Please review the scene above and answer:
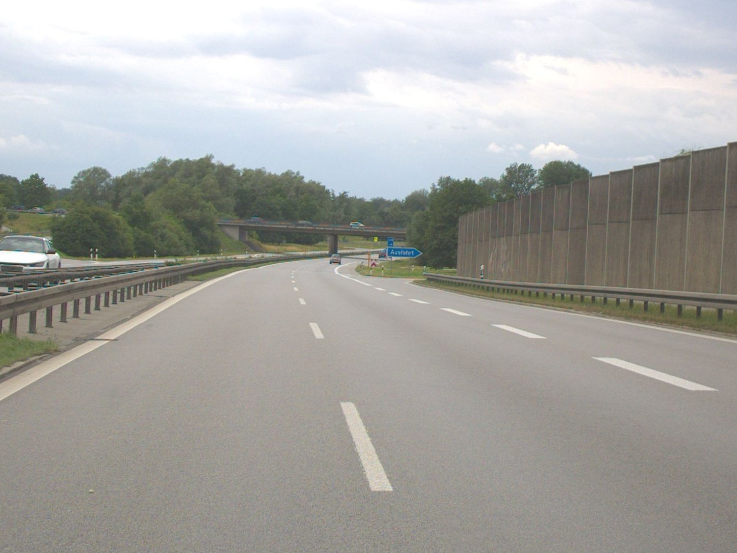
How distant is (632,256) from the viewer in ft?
193

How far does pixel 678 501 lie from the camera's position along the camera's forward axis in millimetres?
10939

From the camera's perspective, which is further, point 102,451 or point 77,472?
point 102,451

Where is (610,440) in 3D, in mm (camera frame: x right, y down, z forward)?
(1978, 1328, 14547)

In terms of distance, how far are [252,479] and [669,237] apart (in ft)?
140

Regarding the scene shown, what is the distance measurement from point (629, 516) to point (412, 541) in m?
1.66

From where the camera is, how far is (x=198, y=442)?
13861 mm

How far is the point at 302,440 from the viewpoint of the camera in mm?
14062

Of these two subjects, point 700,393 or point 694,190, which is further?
point 694,190

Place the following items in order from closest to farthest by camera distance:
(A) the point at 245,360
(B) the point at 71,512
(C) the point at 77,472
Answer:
(B) the point at 71,512 → (C) the point at 77,472 → (A) the point at 245,360

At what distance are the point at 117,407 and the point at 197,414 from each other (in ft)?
3.24

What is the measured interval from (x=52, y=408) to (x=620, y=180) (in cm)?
4734

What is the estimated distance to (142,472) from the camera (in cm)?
1200

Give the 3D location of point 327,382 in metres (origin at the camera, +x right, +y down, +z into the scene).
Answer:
(-0.47, 1.19, 20.21)

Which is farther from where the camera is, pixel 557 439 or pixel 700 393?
pixel 700 393

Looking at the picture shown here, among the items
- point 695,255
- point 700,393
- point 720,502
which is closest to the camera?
point 720,502

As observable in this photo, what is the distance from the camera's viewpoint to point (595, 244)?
218ft

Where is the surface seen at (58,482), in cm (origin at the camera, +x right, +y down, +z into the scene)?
(-200, 132, 1147)

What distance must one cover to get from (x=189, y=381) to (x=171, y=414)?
12.6 ft

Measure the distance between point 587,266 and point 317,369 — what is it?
46787 millimetres

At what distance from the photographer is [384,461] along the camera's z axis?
41.9 feet

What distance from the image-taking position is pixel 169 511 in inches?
400

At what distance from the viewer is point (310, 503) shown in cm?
1053
